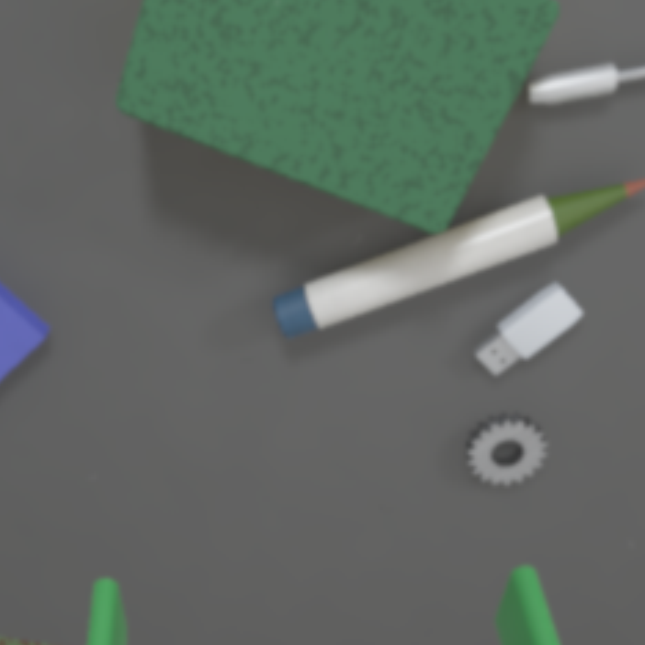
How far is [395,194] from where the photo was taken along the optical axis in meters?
0.261

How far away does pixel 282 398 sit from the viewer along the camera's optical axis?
1.098 ft

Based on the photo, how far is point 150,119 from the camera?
0.247 meters

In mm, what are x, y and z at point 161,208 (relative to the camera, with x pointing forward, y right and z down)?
(300, -57, -39)

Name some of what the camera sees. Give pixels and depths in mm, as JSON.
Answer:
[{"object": "sponge", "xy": [326, 42], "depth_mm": 242}, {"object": "gear", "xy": [514, 461], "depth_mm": 347}, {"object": "plug", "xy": [530, 329], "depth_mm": 318}, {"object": "marker", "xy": [442, 257], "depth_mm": 297}]

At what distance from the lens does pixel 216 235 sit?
30.6cm

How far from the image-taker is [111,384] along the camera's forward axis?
1.076 ft

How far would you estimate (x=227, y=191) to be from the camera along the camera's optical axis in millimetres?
299

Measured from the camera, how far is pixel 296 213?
0.997ft

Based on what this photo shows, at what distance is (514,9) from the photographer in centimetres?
24.2
